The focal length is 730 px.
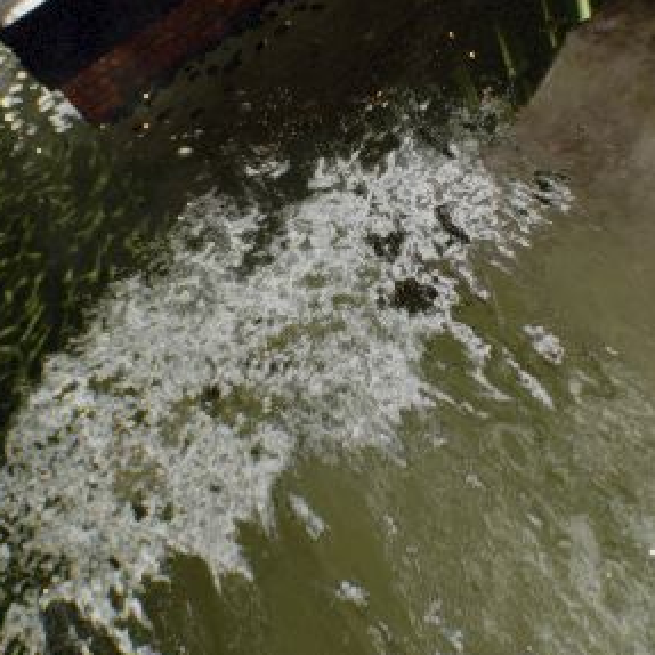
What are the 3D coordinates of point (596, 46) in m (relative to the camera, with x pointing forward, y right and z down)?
(2.85, 1.14, -1.19)

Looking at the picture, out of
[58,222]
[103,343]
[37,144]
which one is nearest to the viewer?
[103,343]

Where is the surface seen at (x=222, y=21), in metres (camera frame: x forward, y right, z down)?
(7.03, -1.04, -3.06)

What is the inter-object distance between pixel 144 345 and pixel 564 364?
8958 mm

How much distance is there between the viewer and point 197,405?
9.83 metres

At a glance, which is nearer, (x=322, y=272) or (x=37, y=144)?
(x=322, y=272)

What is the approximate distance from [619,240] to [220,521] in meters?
2.10

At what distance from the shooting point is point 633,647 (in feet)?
7.39

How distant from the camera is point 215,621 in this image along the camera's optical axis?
312 centimetres

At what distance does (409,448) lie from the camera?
310cm

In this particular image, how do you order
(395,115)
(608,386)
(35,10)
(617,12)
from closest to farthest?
(608,386)
(617,12)
(35,10)
(395,115)

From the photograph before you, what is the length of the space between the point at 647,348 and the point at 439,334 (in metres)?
0.97

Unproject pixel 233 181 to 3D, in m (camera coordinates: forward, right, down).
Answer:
(8.30, -1.04, -1.70)

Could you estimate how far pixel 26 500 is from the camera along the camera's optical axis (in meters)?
10.8

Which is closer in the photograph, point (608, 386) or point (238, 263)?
point (608, 386)

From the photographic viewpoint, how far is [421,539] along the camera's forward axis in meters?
2.81

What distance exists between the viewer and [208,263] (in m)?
10.4

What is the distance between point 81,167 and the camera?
45.5 ft

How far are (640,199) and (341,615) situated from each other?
6.17 ft

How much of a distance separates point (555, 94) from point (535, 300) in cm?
95

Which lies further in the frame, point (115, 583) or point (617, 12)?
point (115, 583)

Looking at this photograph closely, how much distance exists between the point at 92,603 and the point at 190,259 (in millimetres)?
8044

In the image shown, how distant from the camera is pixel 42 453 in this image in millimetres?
11173
